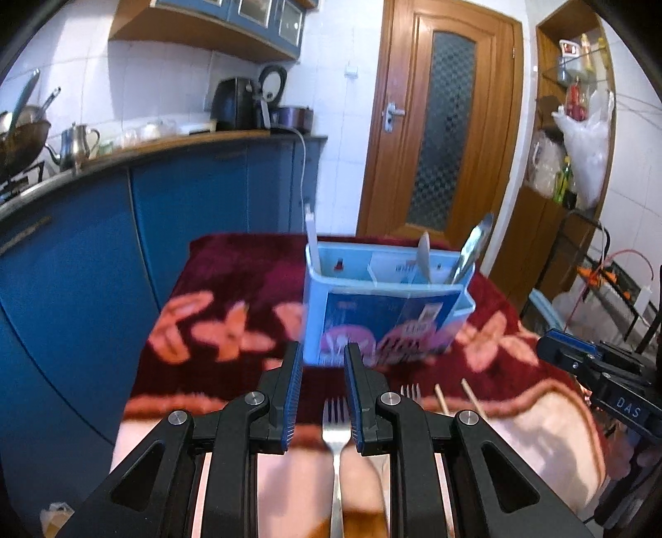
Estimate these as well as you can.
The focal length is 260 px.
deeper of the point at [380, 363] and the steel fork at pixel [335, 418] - the point at [380, 363]
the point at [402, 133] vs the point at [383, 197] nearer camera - the point at [402, 133]
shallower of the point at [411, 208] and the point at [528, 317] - the point at [528, 317]
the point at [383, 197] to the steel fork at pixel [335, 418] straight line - 144 cm
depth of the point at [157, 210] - 51 cm
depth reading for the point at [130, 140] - 56 cm
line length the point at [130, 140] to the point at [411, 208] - 146 cm
